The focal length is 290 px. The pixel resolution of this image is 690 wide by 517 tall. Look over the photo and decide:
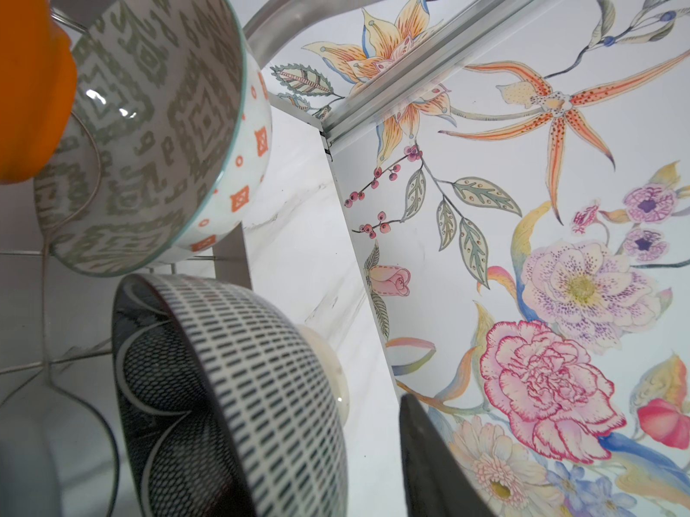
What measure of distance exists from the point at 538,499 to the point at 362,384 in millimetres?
264

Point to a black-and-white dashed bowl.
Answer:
(250, 379)

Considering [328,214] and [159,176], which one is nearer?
[159,176]

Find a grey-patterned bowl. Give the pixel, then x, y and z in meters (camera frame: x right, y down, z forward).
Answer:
[148, 135], at (-0.109, -0.064, 0.160)

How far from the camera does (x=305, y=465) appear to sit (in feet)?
0.21

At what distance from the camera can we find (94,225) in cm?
13.5

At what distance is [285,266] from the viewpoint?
282 millimetres

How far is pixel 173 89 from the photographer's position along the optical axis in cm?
15.5

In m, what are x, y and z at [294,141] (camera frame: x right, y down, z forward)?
(-0.063, -0.137, 0.357)

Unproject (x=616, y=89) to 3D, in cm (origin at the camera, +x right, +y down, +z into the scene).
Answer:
(29.3, -17.0, 29.9)

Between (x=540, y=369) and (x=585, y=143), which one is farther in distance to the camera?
(x=540, y=369)

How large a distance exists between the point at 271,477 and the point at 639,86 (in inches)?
17.60

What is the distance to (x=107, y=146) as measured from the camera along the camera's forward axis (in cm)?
15.1

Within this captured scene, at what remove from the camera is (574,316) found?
0.33 meters

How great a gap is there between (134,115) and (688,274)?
0.48 m

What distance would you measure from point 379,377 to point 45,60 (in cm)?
34.8

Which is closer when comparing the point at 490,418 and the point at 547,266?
the point at 547,266

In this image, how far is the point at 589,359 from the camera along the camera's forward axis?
32.3 centimetres

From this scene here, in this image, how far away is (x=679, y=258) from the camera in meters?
0.28
